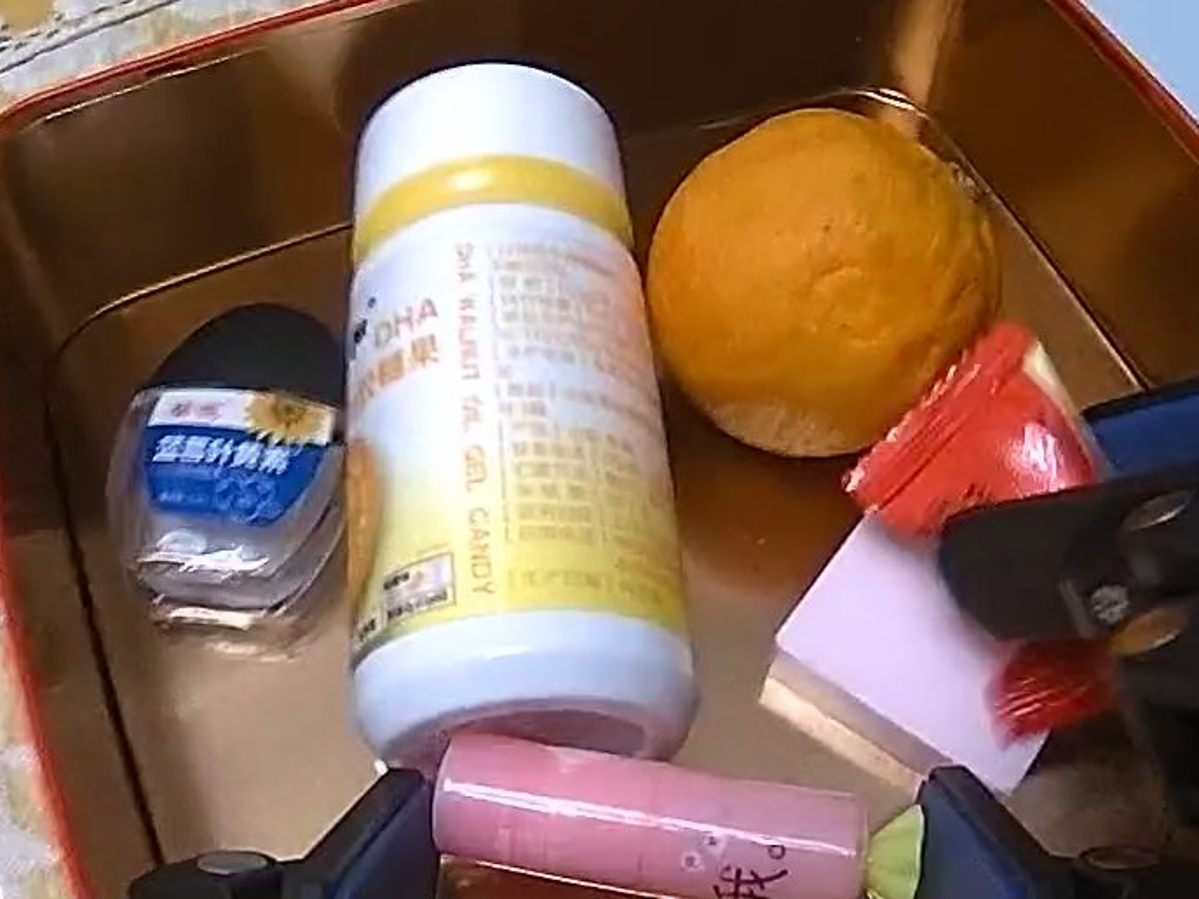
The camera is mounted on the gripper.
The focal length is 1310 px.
Query: Tell me if the pink tube @ column 624, row 823 is up or down from the red-rimmed gold tin tray @ column 131, row 202 in this photo.
Result: down
Query: Which direction, right or left, gets the pink tube @ column 624, row 823 over to the red-rimmed gold tin tray @ column 131, row 202?
Result: left
Query: Based on the image, is the pink tube @ column 624, row 823 less than 4 cm across? Yes or no?
Result: yes
